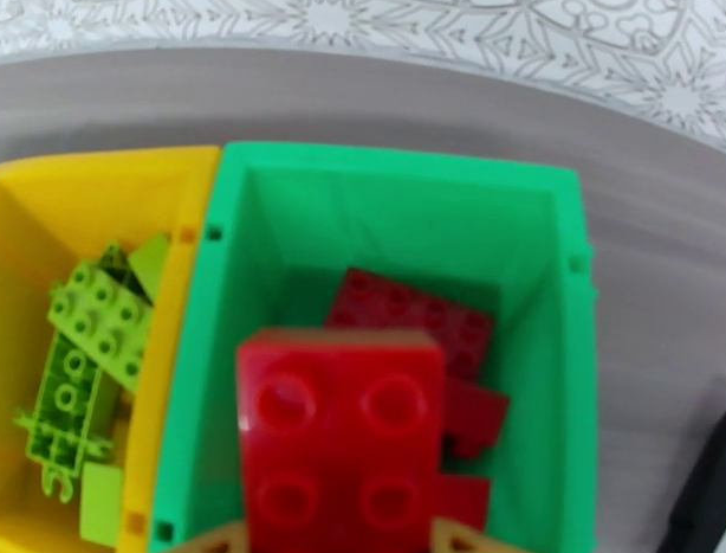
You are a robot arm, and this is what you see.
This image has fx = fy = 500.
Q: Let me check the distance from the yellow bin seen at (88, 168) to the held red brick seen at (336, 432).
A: 15.1 centimetres
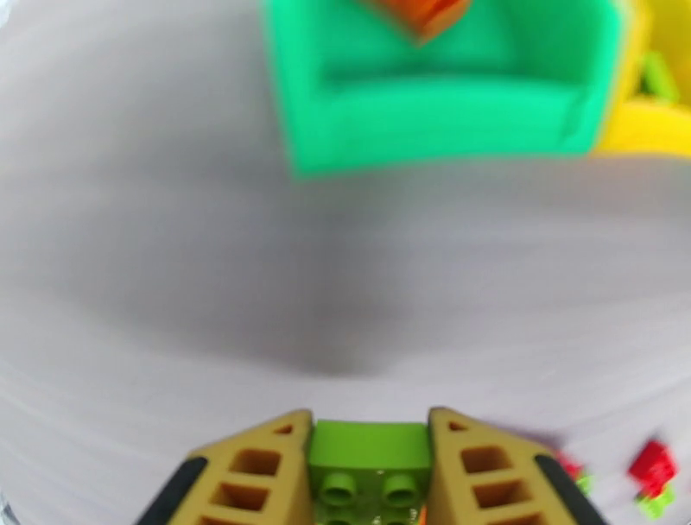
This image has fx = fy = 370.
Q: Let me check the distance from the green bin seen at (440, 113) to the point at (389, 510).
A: 11.9 centimetres
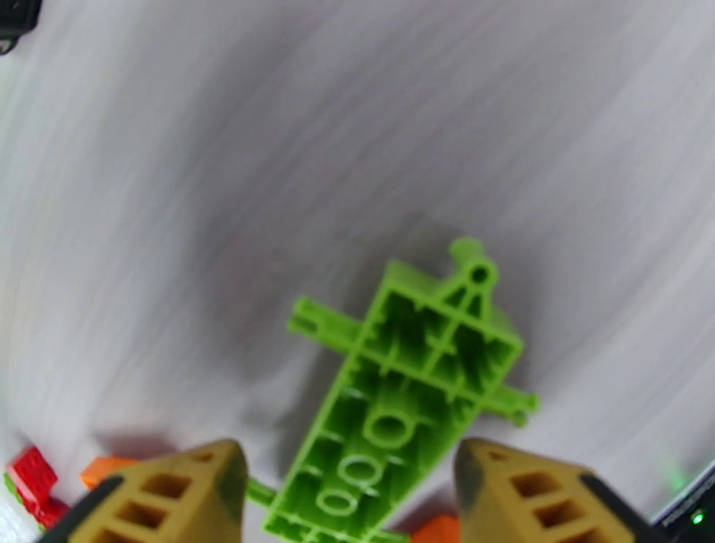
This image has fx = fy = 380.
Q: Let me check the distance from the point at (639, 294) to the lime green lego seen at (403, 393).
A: 7.4 centimetres
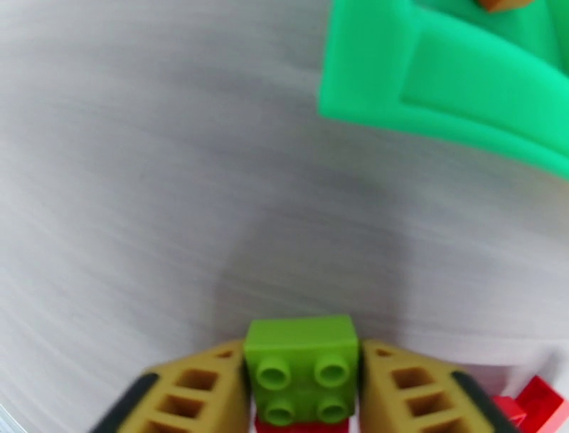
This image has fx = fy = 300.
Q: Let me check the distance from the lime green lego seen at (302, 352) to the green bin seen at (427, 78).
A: 7.1 centimetres
